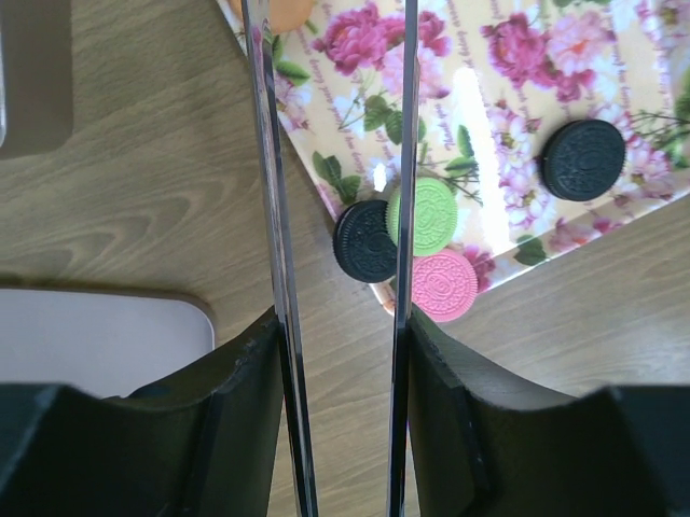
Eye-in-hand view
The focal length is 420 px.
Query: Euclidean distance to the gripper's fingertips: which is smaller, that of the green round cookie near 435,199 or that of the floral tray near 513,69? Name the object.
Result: the green round cookie
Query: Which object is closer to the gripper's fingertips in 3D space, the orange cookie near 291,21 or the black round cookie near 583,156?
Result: the orange cookie
